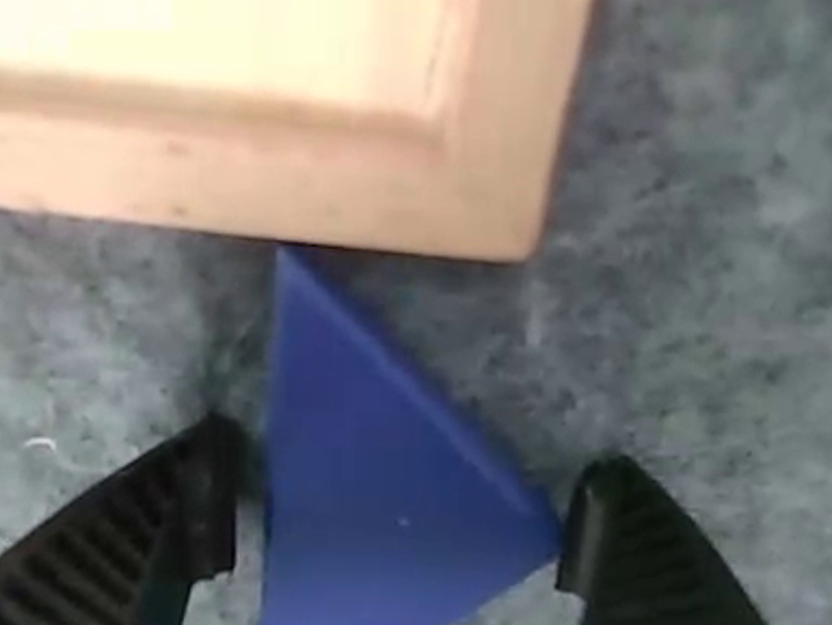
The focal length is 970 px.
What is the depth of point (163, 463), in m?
0.113
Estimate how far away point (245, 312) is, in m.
0.115
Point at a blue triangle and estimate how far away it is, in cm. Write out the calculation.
Position in the image: (403, 522)
Endpoints: (269, 494), (549, 504)
Span in pixels = sqrt((549 - 269)^2 + (504 - 494)^2) = 280 px
True span ≈ 3.5 cm
Depth = focal length * true span / span in pixels = 970 * 3.5 / 280 = 12.1 cm
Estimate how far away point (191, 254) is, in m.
0.111
